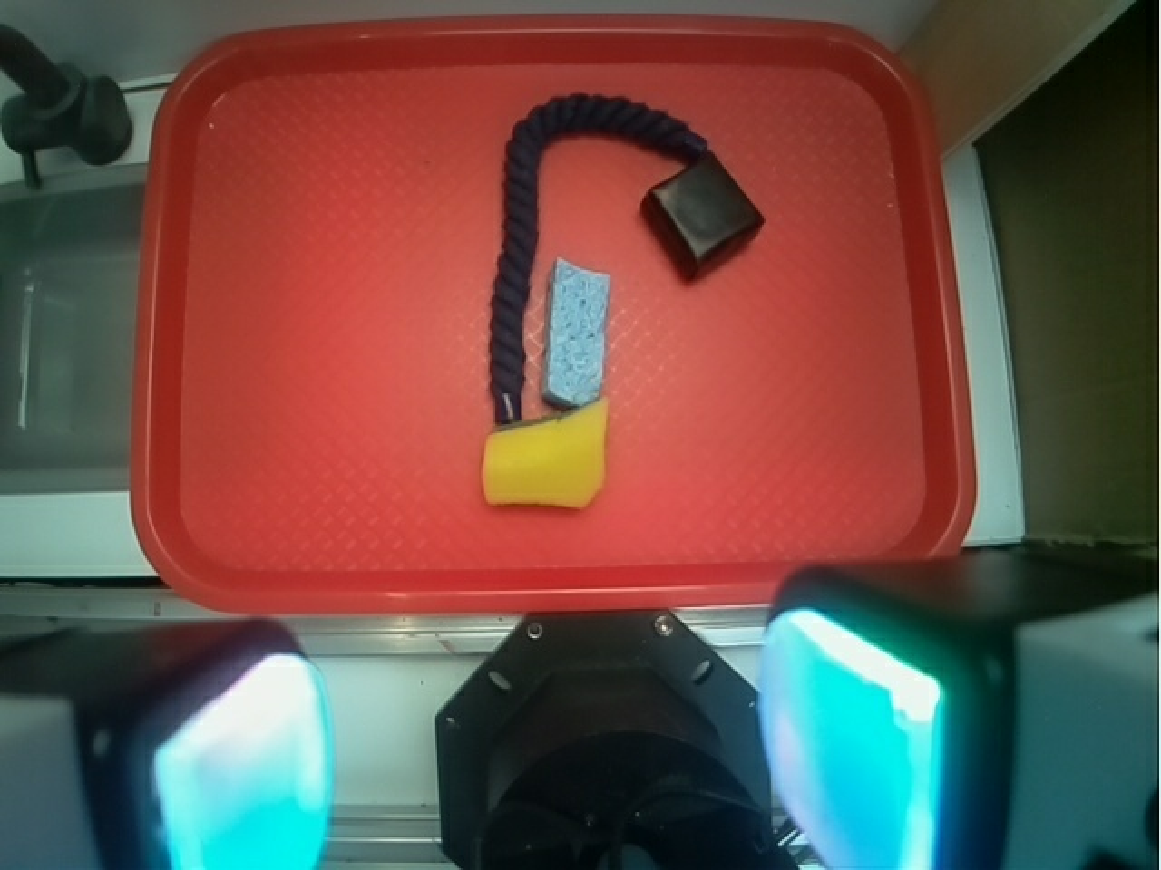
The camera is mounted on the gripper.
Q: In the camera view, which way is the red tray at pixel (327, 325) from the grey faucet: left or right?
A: Right
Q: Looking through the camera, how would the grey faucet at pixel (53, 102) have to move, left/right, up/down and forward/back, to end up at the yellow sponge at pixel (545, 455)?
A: Right 10.0 in, then down 7.2 in, then forward 0.5 in
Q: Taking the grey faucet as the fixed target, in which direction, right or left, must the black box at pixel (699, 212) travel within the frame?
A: Left
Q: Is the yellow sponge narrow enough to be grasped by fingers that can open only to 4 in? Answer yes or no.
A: Yes
